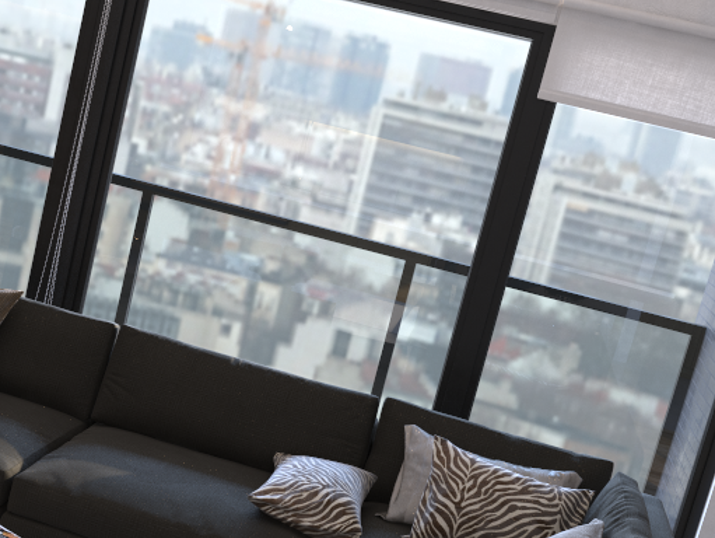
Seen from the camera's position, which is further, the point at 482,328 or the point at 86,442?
the point at 482,328

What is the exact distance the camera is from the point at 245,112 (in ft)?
15.5

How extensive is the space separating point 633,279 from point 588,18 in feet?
3.09

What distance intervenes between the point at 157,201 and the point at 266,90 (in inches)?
23.9

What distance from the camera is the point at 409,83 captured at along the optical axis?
15.2ft

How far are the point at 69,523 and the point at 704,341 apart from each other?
2.36m

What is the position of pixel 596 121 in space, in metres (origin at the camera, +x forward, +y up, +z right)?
(4.56, 0.53, 0.85)

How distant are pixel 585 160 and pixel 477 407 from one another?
989 millimetres

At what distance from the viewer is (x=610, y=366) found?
4647 millimetres

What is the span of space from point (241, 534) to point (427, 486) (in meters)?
0.65

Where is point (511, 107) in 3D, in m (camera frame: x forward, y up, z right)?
(4.59, 0.58, 0.55)

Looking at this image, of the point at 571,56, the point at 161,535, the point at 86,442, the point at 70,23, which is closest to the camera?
the point at 161,535

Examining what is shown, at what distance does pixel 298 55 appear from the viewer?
4673 millimetres

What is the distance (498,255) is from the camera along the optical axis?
4619 mm

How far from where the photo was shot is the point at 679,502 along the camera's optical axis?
467 cm

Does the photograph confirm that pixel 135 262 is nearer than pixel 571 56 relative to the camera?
No

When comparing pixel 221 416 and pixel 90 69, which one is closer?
pixel 221 416

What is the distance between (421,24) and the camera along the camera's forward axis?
4.60 m

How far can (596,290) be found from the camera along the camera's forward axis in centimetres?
462

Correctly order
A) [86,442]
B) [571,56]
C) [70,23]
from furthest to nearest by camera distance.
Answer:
[70,23] → [571,56] → [86,442]

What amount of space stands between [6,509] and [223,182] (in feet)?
5.28

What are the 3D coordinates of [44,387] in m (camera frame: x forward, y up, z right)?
(4.28, -0.42, -1.10)

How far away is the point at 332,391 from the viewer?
424 centimetres
